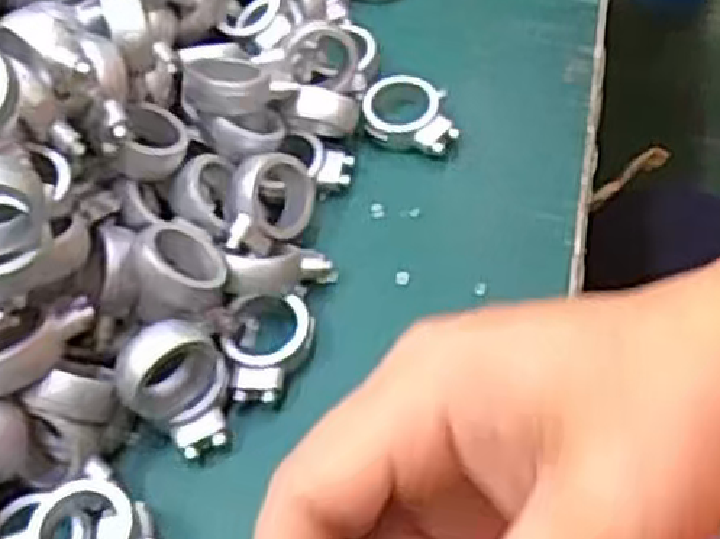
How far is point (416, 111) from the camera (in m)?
0.357
